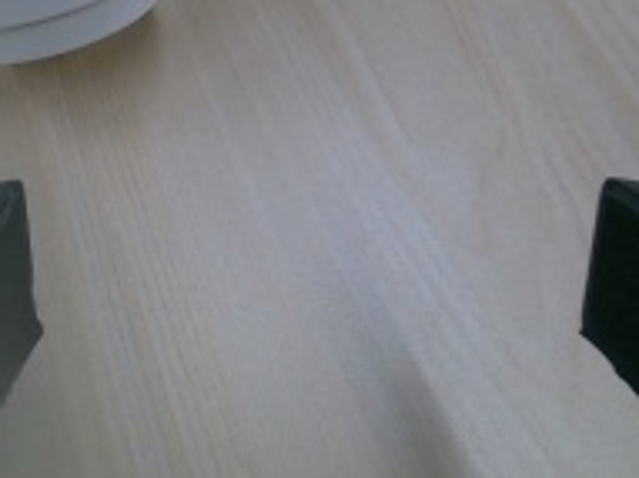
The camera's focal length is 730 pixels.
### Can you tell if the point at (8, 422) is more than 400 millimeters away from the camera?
no

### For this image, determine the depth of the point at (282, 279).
180 millimeters

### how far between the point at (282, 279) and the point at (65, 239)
57 millimeters

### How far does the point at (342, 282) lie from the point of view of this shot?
180 millimeters

